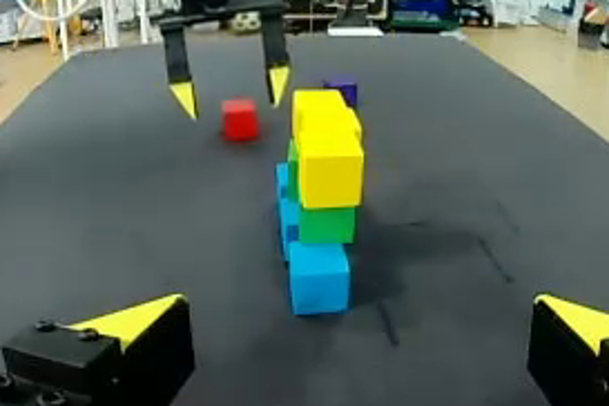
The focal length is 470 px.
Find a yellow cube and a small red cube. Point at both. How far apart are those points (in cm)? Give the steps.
Yellow cube: pixel (331, 152), depth ~ 22.7 cm
Small red cube: pixel (237, 110), depth ~ 42.2 cm
Offset across the image ~ 11.2 cm
Depth offset = 42.2 - 22.7 = 19.5 cm
Total distance = sqrt(offset across the image**2 + depth offset**2) = sqrt(11.2**2 + 19.5**2) = 22.5 cm
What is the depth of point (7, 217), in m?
0.28
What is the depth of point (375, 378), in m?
0.21
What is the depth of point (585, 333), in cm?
8.0
